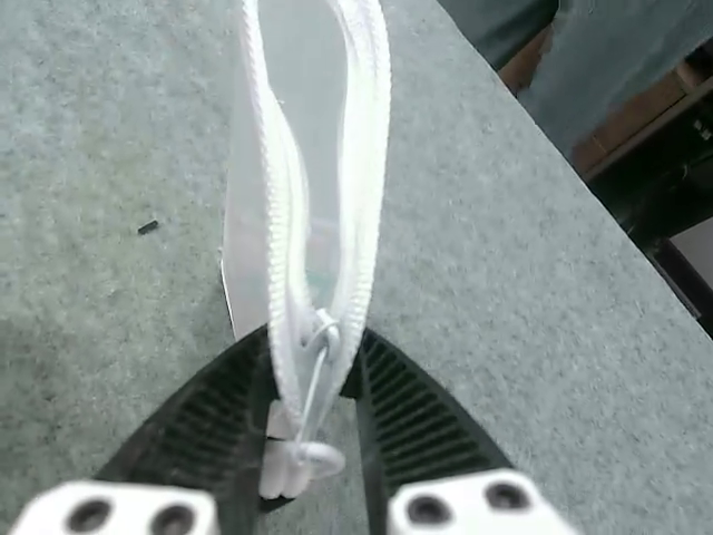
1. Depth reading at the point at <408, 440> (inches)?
3.7 inches
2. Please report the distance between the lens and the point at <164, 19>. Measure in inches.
15.1 inches
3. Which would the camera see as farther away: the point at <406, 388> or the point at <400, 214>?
the point at <400, 214>
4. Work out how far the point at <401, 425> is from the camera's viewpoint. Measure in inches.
3.8 inches
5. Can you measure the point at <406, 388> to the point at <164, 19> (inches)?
14.9 inches
